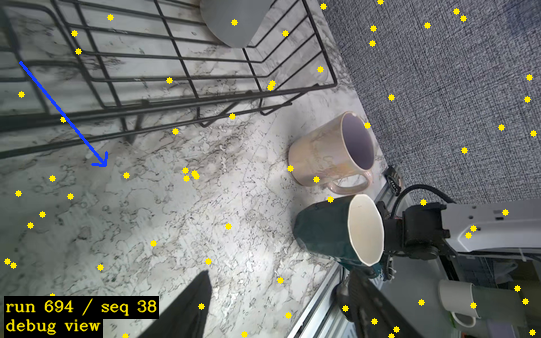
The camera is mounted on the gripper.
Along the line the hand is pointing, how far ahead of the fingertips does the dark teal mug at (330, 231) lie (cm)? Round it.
about 12 cm
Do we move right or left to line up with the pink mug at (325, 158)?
right
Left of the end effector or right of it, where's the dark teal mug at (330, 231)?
right
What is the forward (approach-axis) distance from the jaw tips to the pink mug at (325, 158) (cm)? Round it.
about 19 cm
